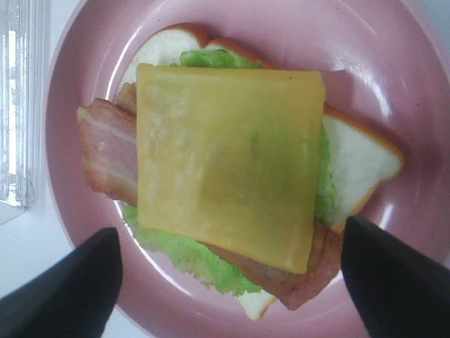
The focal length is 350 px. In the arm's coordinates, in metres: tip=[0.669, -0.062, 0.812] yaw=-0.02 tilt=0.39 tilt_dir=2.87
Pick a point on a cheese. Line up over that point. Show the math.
Cheese: at (228, 136)
Spot straight below the gripper: (247, 216)
Offset right in the image ≈ -0.010 m
Offset up in the image ≈ 0.032 m
Image right, in the arm's axes = (cos(yaw), sin(yaw)) = (cos(-0.02), sin(-0.02)) = (1.000, -0.020)
Image up, in the arm's axes = (-sin(yaw), cos(yaw)) = (0.020, 1.000)
Move = offset right × image right + offset up × image up = -0.010 × (1.000, -0.020) + 0.032 × (0.020, 1.000) = (-0.009, 0.032) m
Target = tip + move = (0.669, -0.062) + (-0.009, 0.032) = (0.660, -0.030) m
Distance to move = √((-0.009)² + 0.032²) = 0.033 m
Lined up before moving (within 0.02 m)? 0.033 ≥ 0.02, so no
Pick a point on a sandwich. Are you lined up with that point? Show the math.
Sandwich: at (355, 158)
Spot straight below the gripper: (247, 216)
Offset right in the image ≈ 0.039 m
Offset up in the image ≈ 0.024 m
Image right, in the arm's axes = (cos(yaw), sin(yaw)) = (cos(-0.02), sin(-0.02)) = (1.000, -0.020)
Image up, in the arm's axes = (-sin(yaw), cos(yaw)) = (0.020, 1.000)
Move = offset right × image right + offset up × image up = 0.039 × (1.000, -0.020) + 0.024 × (0.020, 1.000) = (0.039, 0.023) m
Target = tip + move = (0.669, -0.062) + (0.039, 0.023) = (0.708, -0.039) m
Distance to move = √(0.039² + 0.023²) = 0.045 m
Lined up (within 0.02 m)? 0.045 ≥ 0.02, so no
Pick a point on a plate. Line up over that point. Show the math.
Plate: at (380, 61)
Spot straight below the gripper: (247, 216)
Offset right in the image ≈ 0.044 m
Offset up in the image ≈ 0.061 m
Image right, in the arm's axes = (cos(yaw), sin(yaw)) = (cos(-0.02), sin(-0.02)) = (1.000, -0.020)
Image up, in the arm's axes = (-sin(yaw), cos(yaw)) = (0.020, 1.000)
Move = offset right × image right + offset up × image up = 0.044 × (1.000, -0.020) + 0.061 × (0.020, 1.000) = (0.045, 0.060) m
Target = tip + move = (0.669, -0.062) + (0.045, 0.060) = (0.714, -0.002) m
Distance to move = √(0.045² + 0.060²) = 0.075 m
Lined up before moving (within 0.02 m)? 0.075 ≥ 0.02, so no
